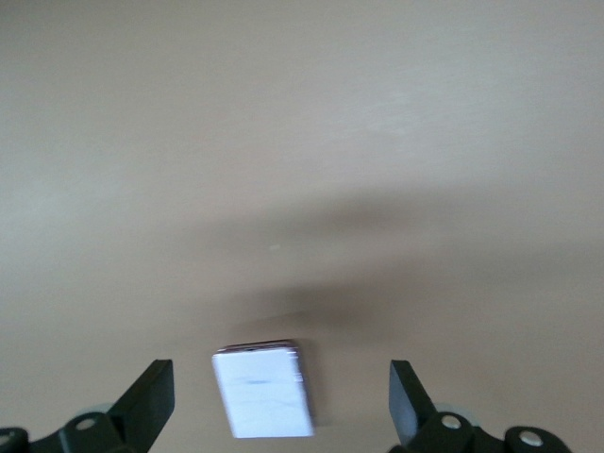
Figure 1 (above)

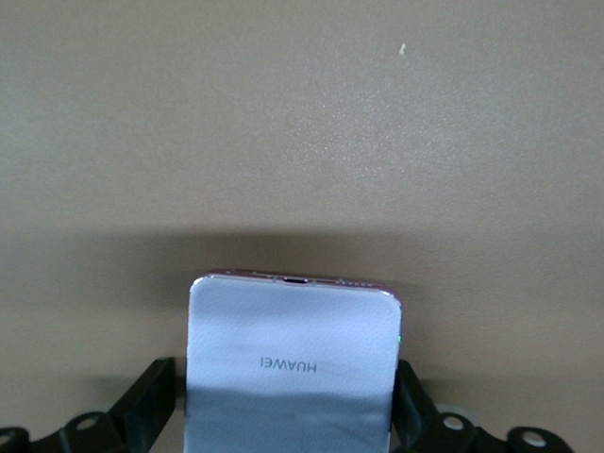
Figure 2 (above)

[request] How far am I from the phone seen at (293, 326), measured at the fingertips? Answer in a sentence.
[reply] I estimate 5.2 centimeters.
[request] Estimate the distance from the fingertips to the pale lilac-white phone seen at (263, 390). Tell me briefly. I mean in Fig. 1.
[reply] Estimated at 16.9 centimeters.
